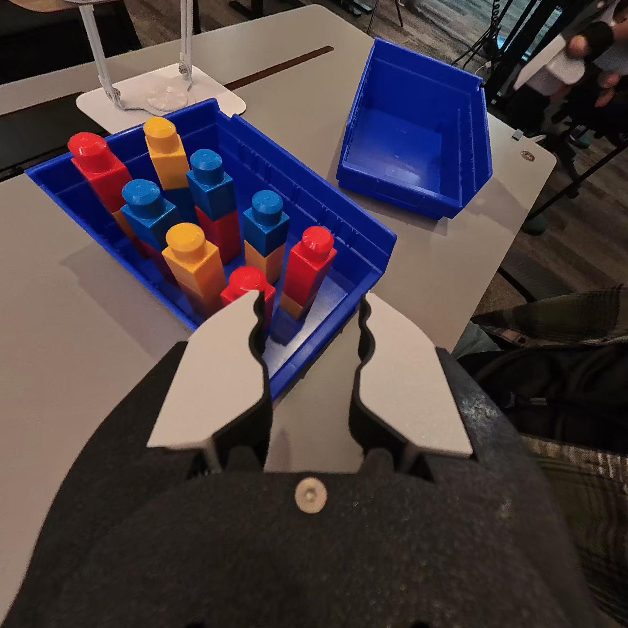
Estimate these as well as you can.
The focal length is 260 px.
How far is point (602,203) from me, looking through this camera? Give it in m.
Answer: 1.989
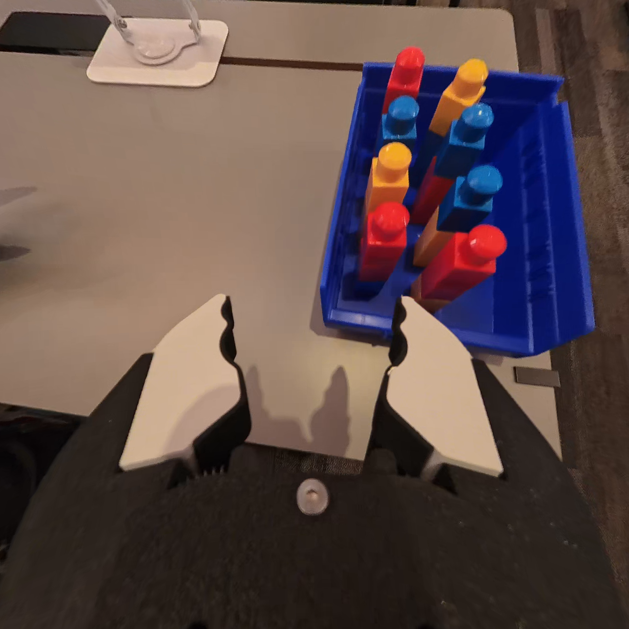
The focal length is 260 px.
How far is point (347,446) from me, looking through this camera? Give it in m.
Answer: 0.279
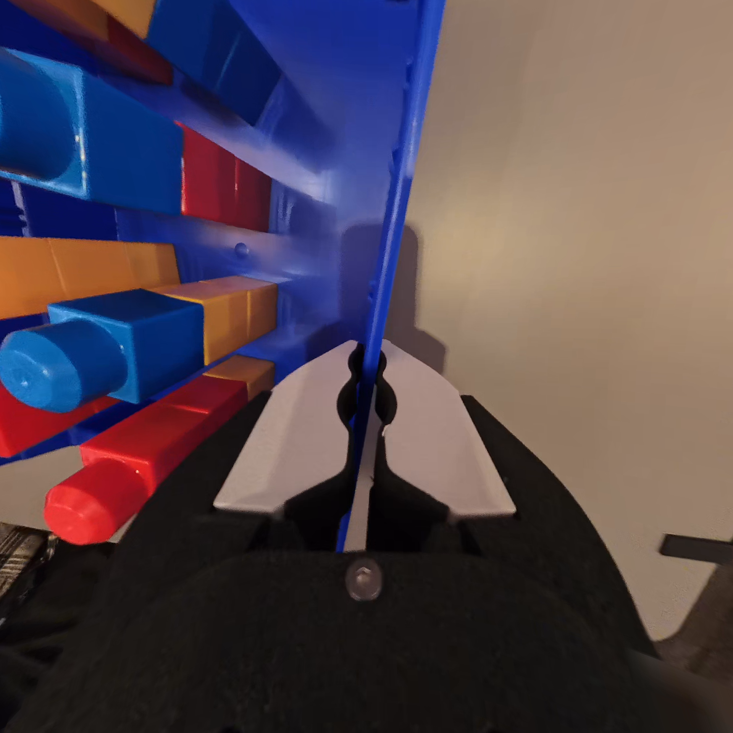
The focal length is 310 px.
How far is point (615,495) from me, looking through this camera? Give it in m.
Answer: 0.220
